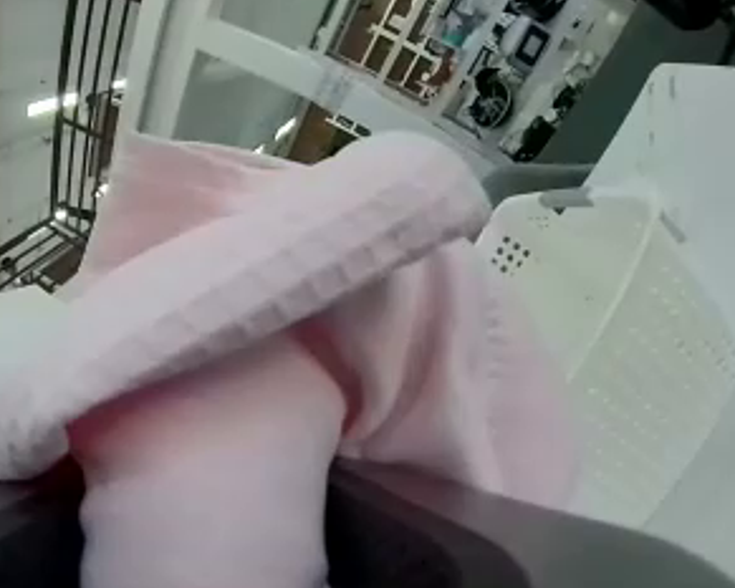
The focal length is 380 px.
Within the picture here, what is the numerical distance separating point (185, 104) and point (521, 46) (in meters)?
2.447

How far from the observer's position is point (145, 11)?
1968mm

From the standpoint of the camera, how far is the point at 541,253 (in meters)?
0.514

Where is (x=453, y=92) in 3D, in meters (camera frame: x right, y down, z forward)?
(0.628, -1.295, 2.455)

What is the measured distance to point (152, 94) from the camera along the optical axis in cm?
242.0

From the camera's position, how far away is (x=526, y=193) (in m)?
1.036

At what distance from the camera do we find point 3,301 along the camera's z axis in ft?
3.575

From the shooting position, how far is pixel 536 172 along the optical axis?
1005 millimetres

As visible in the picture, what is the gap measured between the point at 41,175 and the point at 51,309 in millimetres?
6548

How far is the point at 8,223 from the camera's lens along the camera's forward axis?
490.3cm

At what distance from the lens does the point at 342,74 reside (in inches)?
91.18

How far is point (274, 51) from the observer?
224.6cm

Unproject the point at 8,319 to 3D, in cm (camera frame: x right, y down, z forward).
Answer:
(-137.6, 12.5, 105.4)

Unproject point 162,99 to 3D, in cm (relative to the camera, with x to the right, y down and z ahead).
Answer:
(-149.1, -154.9, 245.0)
